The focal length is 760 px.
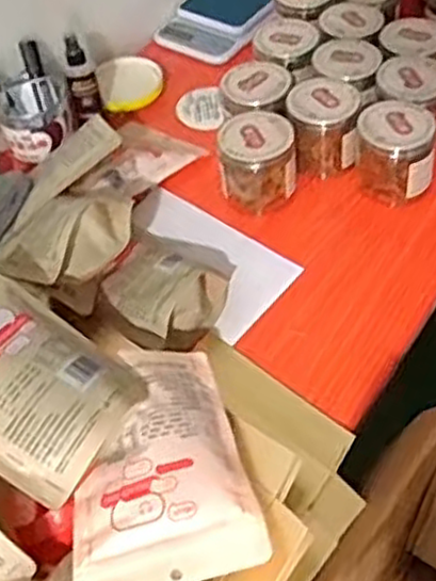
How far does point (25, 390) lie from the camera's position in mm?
581

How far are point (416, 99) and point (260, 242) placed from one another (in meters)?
0.233

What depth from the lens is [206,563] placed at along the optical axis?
56.4 centimetres

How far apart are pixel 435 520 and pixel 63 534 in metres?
0.297

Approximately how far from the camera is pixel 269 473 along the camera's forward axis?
623 mm

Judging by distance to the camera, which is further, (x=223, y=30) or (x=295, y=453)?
(x=223, y=30)

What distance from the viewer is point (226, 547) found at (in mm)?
569

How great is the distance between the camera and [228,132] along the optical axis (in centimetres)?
80.8

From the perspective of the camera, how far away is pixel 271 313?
0.759 m

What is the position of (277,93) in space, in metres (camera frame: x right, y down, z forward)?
(0.067, -0.223, 0.836)

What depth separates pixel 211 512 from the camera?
581 mm

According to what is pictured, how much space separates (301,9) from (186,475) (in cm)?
63.2

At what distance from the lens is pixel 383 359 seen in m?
0.717

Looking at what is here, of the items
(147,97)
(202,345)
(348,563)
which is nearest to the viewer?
(348,563)

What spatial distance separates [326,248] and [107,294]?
0.231m

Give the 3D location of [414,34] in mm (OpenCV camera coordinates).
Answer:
(238, -309, 876)

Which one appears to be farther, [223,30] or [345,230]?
[223,30]

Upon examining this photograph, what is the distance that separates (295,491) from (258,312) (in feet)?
0.604

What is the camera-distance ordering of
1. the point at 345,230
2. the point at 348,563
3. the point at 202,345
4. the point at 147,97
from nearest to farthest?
the point at 348,563 < the point at 202,345 < the point at 345,230 < the point at 147,97

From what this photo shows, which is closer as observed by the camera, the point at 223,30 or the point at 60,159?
the point at 60,159

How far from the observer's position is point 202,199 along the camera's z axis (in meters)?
0.860

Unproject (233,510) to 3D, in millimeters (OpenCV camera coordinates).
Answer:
(13, 154, 581)

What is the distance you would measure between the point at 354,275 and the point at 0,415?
36.8cm
